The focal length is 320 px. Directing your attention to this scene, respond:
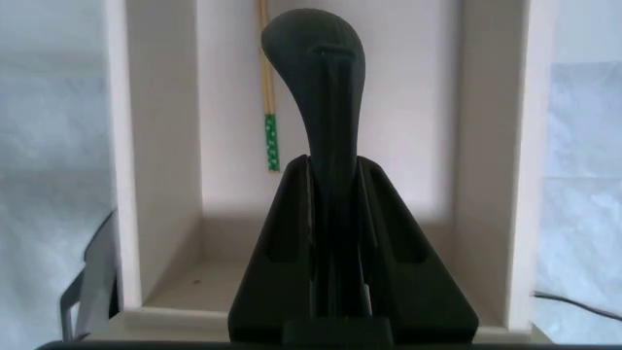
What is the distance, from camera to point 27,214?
87.5 cm

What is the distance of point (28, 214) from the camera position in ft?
2.871

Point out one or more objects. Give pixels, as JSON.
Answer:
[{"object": "drawer", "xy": [165, 146]}, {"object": "chopsticks", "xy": [264, 87]}]
